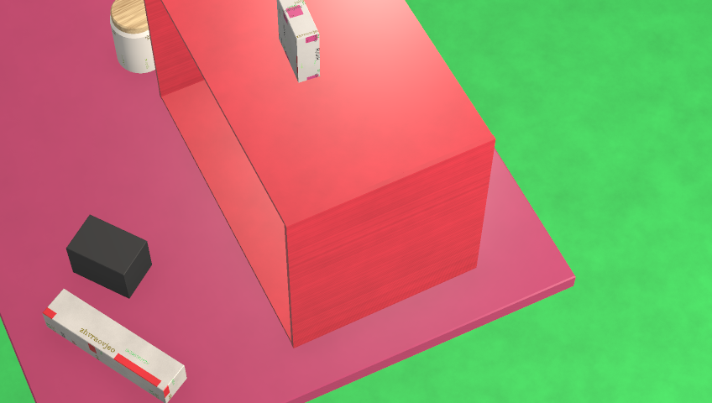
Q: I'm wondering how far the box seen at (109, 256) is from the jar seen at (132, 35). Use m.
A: 0.35
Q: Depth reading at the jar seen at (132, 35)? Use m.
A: 2.28
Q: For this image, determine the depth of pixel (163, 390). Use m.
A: 2.05
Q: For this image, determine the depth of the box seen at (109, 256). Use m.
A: 2.12
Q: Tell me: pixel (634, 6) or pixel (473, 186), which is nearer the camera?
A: pixel (473, 186)
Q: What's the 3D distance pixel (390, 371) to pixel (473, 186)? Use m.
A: 0.87
